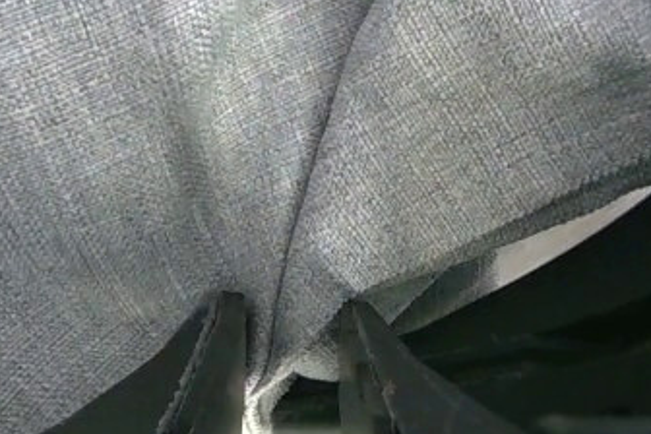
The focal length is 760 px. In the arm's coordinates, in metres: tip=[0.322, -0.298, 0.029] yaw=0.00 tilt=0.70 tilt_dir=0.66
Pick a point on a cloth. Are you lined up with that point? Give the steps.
Cloth: pixel (86, 43)
Where the gripper would land if lowered vertically: (289, 306)
Offset right in the picture ~ -0.031 m
Offset up in the picture ~ 0.055 m
Picture right, in the arm's axes = (cos(yaw), sin(yaw)) = (cos(0.00), sin(0.00)) = (1.000, 0.000)
Picture up, in the arm's axes = (-sin(yaw), cos(yaw)) = (0.000, 1.000)
Move = offset right * picture right + offset up * picture up = -0.031 * (1.000, 0.000) + 0.055 * (0.000, 1.000) = (-0.031, 0.055) m
New position = tip + move = (0.322, -0.298) + (-0.031, 0.055) = (0.291, -0.243) m
Distance to move = sqrt((-0.031)**2 + 0.055**2) = 0.063 m
Lined up (within 0.02 m)? 0.063 >= 0.02, so no
